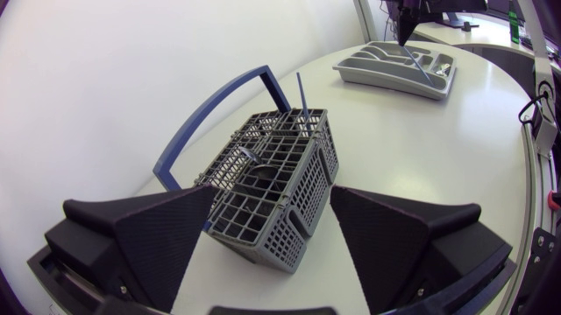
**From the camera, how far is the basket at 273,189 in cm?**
approximately 21.1 centimetres

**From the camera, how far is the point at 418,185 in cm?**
approximately 24.3 centimetres

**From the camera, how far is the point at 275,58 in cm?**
approximately 80.6 centimetres

